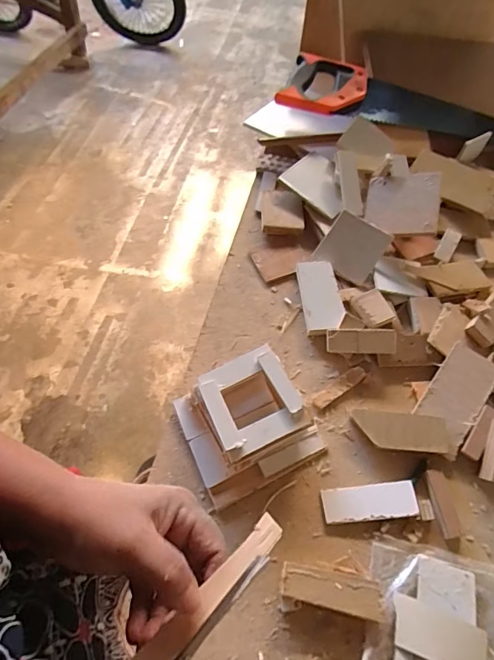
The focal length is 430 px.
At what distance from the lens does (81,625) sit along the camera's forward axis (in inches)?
13.23

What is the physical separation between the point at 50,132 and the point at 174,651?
2.472 metres

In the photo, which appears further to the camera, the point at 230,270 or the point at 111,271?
the point at 111,271

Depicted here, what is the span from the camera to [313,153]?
0.682 m

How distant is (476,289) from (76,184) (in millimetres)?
1860

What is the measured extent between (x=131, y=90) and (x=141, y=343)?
166.7cm

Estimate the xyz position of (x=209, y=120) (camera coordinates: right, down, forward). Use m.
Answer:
(-0.200, -1.116, 2.241)

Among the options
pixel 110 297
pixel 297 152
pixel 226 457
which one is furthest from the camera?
pixel 110 297

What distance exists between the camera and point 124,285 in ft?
5.463

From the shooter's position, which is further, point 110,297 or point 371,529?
point 110,297

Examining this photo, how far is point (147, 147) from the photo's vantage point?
83.33 inches

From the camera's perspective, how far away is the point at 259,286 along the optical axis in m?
0.583

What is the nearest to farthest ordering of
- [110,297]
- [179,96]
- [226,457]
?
[226,457] → [110,297] → [179,96]

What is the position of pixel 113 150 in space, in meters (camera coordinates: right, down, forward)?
(-0.660, -0.888, 2.106)

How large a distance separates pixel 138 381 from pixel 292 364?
1.013 meters

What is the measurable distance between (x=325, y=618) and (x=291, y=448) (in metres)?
0.147

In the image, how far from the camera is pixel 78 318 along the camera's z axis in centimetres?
157.4

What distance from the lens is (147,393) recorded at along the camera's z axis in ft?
4.665

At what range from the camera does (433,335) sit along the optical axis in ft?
1.724

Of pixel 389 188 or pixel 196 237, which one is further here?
pixel 196 237

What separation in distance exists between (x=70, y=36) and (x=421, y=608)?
2900mm

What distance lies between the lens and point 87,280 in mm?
1682

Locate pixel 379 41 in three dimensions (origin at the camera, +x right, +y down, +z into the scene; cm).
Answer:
(22.8, -49.9, 70.4)
